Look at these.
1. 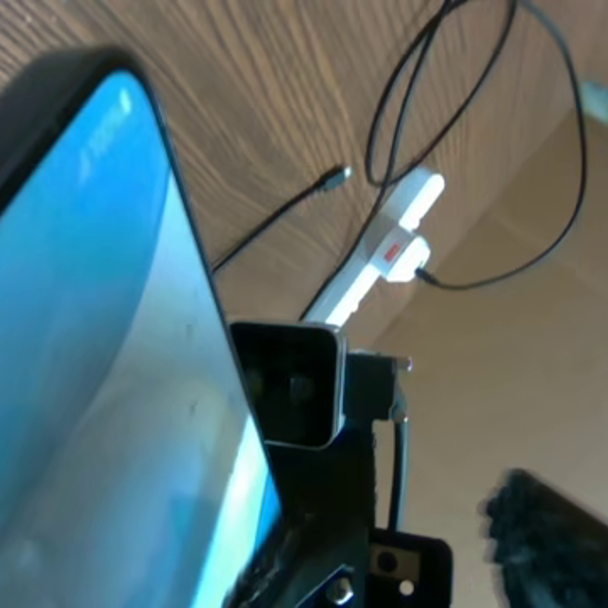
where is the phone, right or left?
left
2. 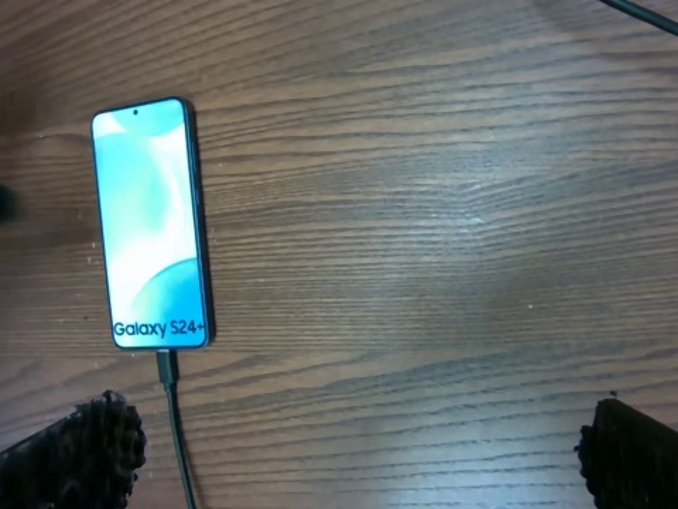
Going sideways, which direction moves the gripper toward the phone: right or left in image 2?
left
